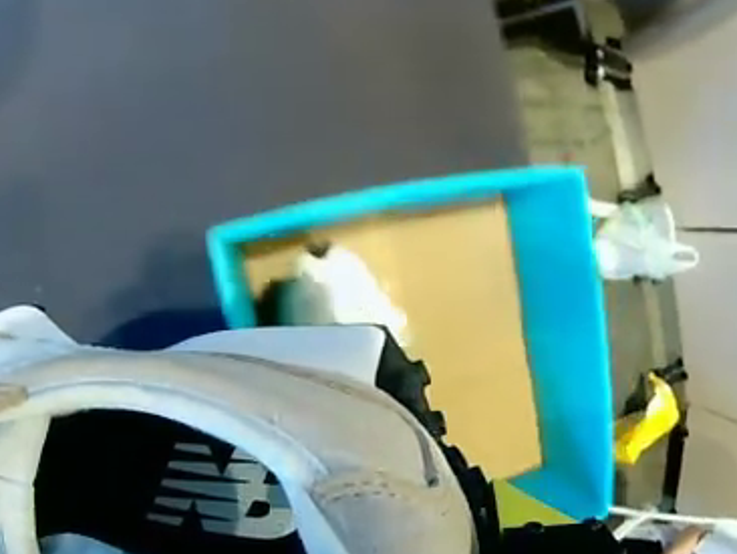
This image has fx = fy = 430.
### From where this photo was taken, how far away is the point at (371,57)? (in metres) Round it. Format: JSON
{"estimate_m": 0.4}

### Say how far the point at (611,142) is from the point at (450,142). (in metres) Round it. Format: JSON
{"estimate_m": 1.3}

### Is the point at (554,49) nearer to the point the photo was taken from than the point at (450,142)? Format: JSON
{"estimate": false}

